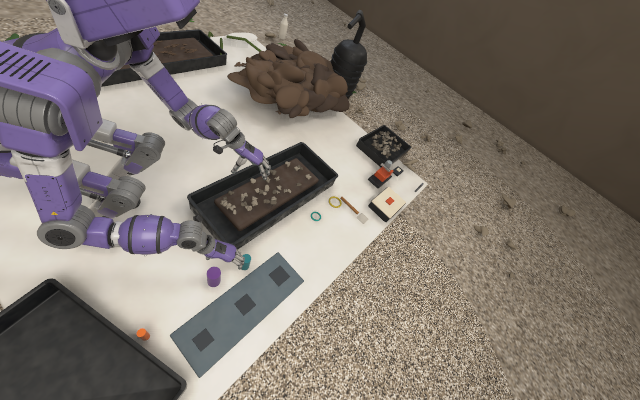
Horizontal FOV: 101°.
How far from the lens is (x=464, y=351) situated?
1354 mm

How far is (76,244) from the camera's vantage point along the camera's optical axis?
68.6 cm

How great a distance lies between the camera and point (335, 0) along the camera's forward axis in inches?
150.30

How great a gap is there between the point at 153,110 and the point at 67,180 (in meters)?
1.251

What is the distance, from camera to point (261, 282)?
48.70 inches

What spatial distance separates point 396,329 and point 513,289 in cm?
94.9

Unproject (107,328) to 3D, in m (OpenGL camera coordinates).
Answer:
(-0.780, -0.472, -0.972)

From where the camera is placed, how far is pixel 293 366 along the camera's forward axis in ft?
3.579

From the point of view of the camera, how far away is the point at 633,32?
2.250 meters

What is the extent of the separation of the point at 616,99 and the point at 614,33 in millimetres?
579

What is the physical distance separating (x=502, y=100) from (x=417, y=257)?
258.0cm

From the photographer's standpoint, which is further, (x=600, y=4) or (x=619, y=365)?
(x=600, y=4)

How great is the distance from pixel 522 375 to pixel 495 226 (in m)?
1.000

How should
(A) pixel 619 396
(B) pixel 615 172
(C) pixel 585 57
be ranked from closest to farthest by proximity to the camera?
(A) pixel 619 396 < (C) pixel 585 57 < (B) pixel 615 172

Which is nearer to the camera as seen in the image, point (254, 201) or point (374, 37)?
point (254, 201)

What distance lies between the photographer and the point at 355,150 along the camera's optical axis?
6.669 feet

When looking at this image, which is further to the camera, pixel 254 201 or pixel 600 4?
pixel 600 4

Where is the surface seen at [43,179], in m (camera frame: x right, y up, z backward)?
(-0.604, 0.045, -0.578)

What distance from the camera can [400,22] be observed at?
133.54 inches

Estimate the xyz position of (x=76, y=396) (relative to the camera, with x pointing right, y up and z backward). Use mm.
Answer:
(-783, -632, -851)

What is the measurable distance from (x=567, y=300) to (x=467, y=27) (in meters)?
2.868

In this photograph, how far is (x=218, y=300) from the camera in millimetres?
1138

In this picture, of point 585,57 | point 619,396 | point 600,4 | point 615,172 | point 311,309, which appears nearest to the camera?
point 311,309
